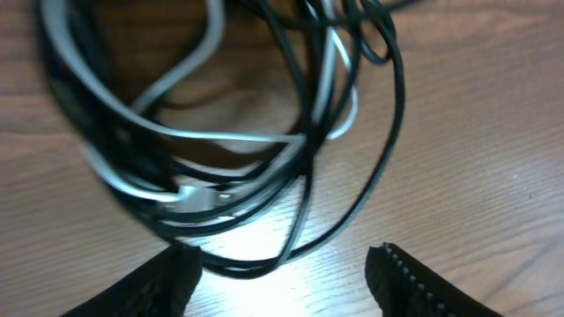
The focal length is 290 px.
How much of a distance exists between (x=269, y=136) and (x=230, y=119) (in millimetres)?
23

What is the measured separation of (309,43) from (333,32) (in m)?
0.01

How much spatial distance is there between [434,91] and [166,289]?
0.18 metres

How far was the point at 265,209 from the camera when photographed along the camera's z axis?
0.537 ft

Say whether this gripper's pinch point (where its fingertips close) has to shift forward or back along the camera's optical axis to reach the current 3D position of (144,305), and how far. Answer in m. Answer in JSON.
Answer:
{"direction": "back", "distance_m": 0.027}

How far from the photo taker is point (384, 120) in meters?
0.17

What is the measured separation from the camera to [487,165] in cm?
20.4

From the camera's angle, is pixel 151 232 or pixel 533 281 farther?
pixel 533 281

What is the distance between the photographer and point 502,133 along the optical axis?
7.86 inches

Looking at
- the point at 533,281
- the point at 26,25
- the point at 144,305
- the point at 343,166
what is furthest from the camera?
the point at 533,281

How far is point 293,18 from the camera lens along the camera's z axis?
145mm

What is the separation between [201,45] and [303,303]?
17.2cm

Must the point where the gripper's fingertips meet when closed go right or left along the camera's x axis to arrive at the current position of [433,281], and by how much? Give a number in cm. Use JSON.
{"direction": "right", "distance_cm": 3.7}

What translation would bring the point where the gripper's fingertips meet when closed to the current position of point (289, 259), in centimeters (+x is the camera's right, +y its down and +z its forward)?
(0.4, 3.1, 8.8)

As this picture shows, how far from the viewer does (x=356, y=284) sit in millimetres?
202

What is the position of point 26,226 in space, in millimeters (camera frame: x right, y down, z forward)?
(-128, 34, 141)

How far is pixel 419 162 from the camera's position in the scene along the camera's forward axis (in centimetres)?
18.8

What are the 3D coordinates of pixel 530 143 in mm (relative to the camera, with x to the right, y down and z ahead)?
(182, -12, 208)

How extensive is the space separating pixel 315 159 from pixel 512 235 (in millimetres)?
187

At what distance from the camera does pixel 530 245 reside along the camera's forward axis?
237 millimetres

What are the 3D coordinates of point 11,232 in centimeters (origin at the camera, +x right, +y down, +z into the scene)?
(-13.4, 3.7, 14.0)

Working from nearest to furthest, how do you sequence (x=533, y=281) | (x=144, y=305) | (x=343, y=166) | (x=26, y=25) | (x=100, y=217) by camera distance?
1. (x=144, y=305)
2. (x=26, y=25)
3. (x=100, y=217)
4. (x=343, y=166)
5. (x=533, y=281)

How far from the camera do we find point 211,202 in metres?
0.14

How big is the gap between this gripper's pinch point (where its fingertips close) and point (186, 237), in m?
0.07

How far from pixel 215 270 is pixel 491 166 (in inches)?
8.00

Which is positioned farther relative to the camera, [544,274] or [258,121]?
[544,274]

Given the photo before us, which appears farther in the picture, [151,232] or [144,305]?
[151,232]
